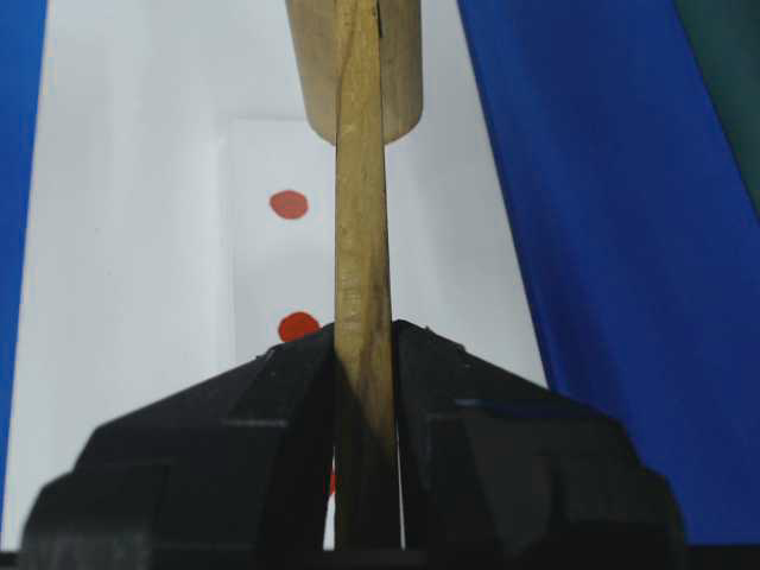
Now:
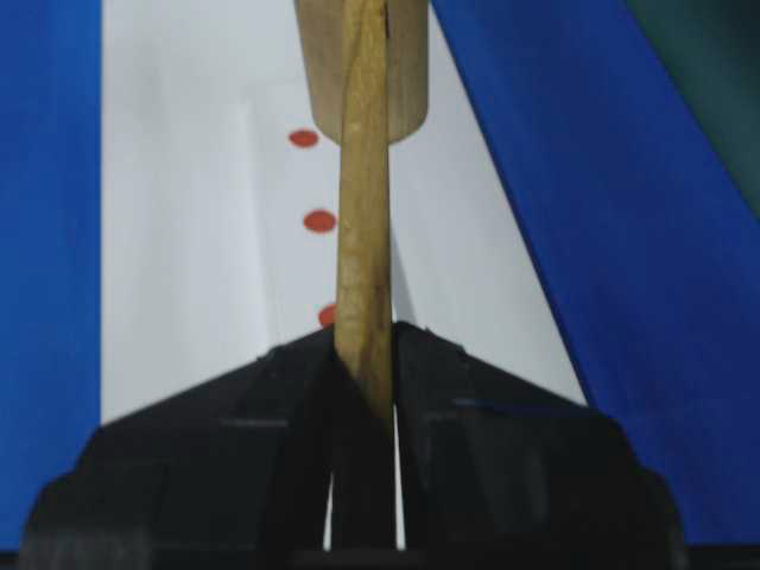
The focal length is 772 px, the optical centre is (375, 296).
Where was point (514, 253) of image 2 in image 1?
[522, 365]
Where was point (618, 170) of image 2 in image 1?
[650, 256]
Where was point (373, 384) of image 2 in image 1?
moved
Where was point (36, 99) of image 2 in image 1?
out of view
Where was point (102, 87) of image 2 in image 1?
[32, 85]
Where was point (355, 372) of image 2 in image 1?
moved
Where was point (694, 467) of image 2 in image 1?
out of view
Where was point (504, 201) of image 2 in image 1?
[515, 291]
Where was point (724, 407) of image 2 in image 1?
out of view
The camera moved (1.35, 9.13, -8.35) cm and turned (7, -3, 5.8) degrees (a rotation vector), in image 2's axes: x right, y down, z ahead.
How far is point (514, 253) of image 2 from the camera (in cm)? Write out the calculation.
In image 1: (522, 365)
Lens distortion: small
Corrected for the turn = (522, 365) rotated by (-7, 3, -5.8) degrees = (579, 445)
Shift in y = 445 - 253 = 192 px
Pixels from centre = 445 - 296 = 149 px
Depth = (focal length * move down - pixels from centre * move ahead) / shift = (772 * 9.13 - 149 * (-8.35)) / 192 = (7048.36 - (-1244.15)) / 192 = 8292.51 / 192 = 43.2 cm
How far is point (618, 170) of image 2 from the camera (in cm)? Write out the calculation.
In image 1: (650, 256)
Lens distortion: small
Corrected for the turn = (650, 256) rotated by (-7, 3, -5.8) degrees = (695, 320)
Shift in y = 320 - 170 = 150 px
Pixels from centre = 320 - 296 = 24 px
Depth = (focal length * move down - pixels from centre * move ahead) / shift = (772 * 9.13 - 24 * (-8.35)) / 150 = (7048.36 - (-200.4)) / 150 = 7248.76 / 150 = 48.3 cm
